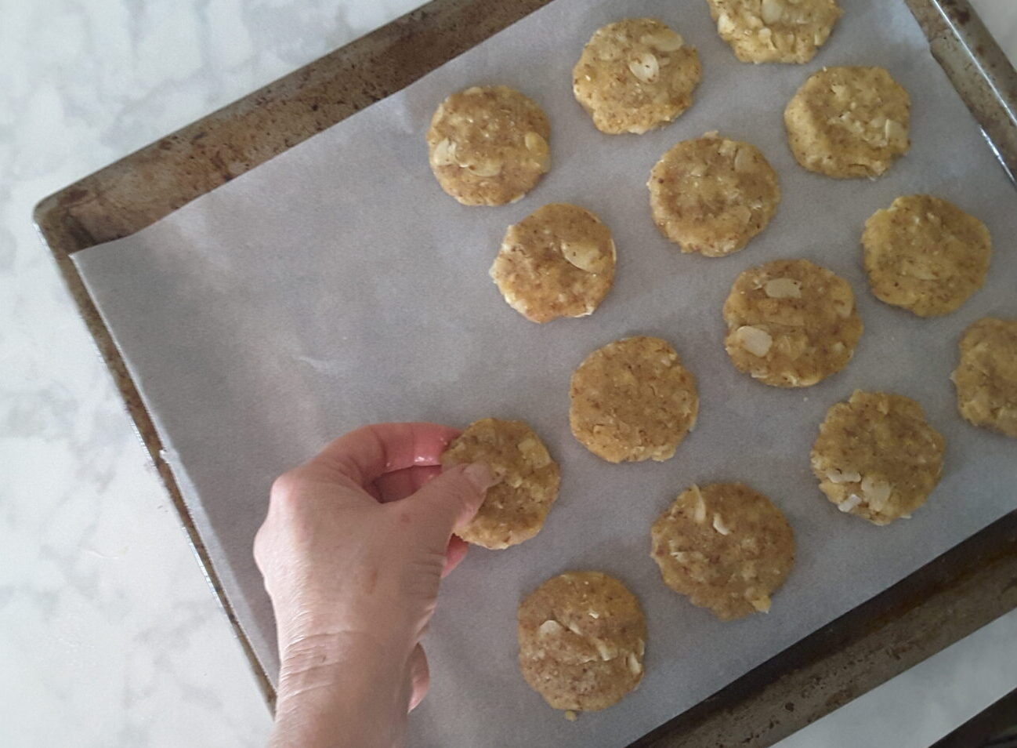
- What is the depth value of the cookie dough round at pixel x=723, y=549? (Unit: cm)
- 42.1cm.
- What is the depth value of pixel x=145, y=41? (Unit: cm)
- 48.3cm.
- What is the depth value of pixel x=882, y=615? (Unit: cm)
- 41.3cm.
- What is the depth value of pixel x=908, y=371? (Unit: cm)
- 43.4cm.
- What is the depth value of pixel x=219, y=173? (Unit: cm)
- 43.3cm.
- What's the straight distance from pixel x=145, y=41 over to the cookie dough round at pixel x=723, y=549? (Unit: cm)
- 35.8cm.
